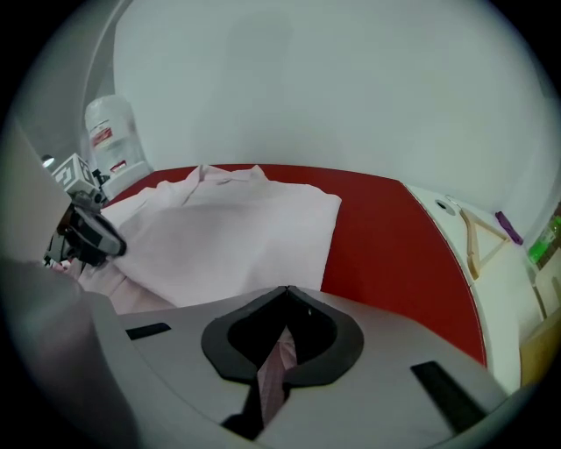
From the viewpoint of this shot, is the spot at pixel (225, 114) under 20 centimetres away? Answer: No
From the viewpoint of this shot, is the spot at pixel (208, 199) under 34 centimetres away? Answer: Yes
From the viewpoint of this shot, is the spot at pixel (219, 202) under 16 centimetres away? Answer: No
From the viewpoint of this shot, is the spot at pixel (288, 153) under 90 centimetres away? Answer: Yes
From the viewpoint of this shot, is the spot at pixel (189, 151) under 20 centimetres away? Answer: No
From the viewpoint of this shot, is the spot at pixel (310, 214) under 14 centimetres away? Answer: No
